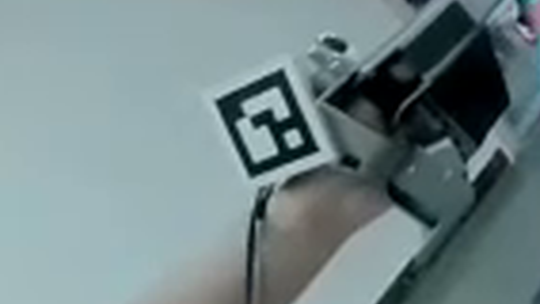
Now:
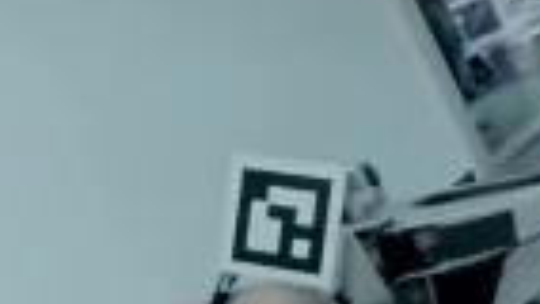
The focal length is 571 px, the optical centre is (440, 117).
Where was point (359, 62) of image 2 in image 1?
hidden
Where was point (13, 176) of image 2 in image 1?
[76, 259]
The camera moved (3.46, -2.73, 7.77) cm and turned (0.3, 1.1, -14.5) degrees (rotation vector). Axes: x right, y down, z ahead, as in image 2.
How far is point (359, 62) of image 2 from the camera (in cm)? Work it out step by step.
Match in image 1: hidden, so can't triangulate
Estimated depth ≈ 215.5 cm
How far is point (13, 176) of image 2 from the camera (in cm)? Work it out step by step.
Match in image 1: (76, 259)
Lens distortion: too large to triangulate
Estimated depth ≈ 143.0 cm
